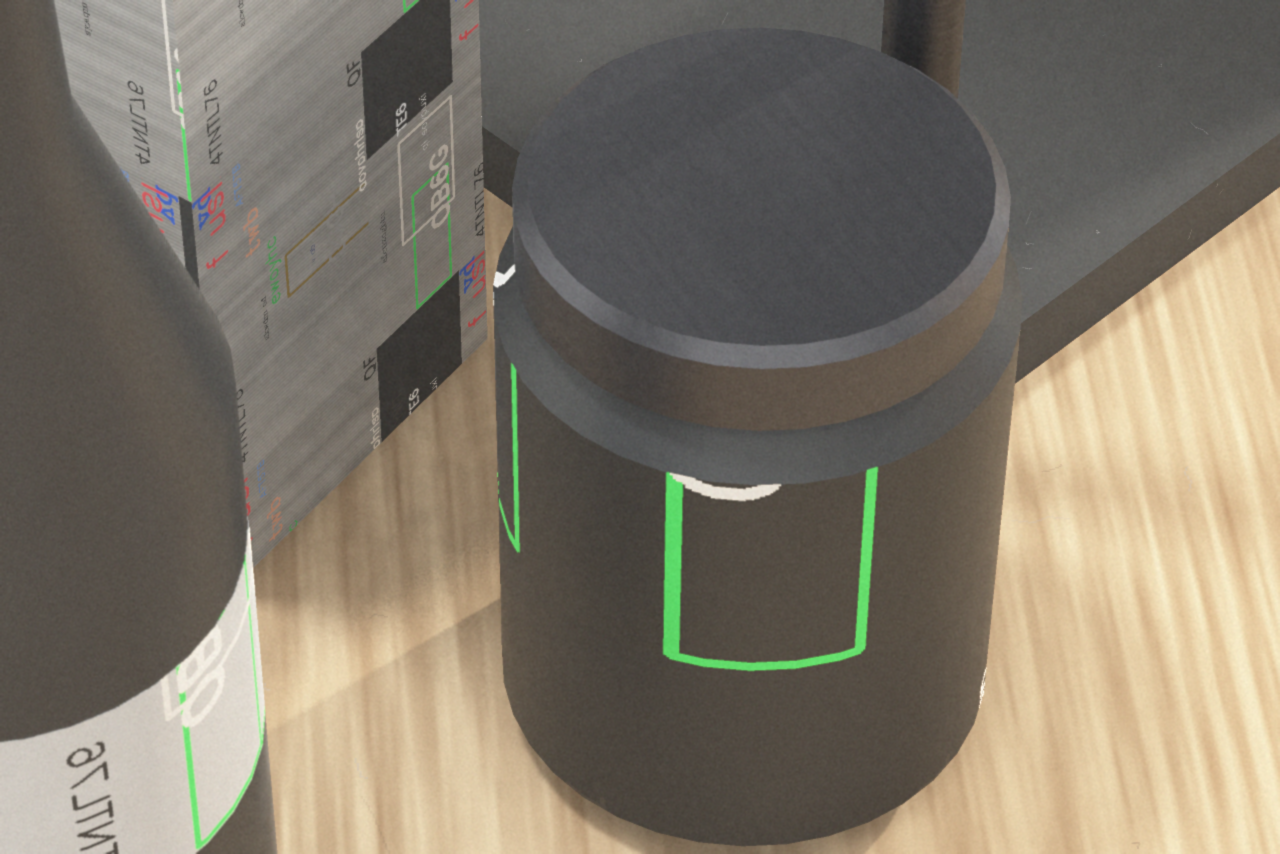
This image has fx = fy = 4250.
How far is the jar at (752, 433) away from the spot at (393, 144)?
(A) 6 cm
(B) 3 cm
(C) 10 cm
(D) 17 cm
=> C
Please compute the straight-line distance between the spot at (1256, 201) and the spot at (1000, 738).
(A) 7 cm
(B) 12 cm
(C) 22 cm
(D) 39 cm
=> B
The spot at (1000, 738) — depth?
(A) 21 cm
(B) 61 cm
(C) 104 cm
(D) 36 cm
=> B
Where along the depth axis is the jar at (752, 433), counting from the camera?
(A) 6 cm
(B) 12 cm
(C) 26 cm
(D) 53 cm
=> D
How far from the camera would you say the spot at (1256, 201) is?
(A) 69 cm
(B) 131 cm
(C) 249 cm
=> A
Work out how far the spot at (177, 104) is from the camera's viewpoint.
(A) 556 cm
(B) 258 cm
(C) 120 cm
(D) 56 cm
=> D
